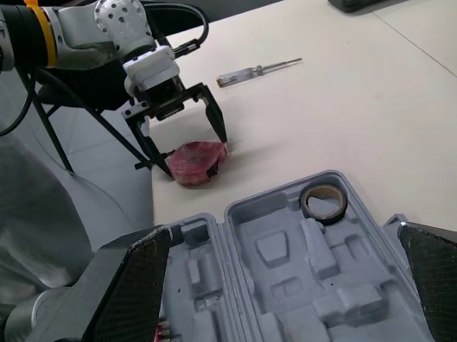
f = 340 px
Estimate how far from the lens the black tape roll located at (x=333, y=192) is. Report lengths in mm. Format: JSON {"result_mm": 322}
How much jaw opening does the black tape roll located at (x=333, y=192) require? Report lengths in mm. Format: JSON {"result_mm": 44}
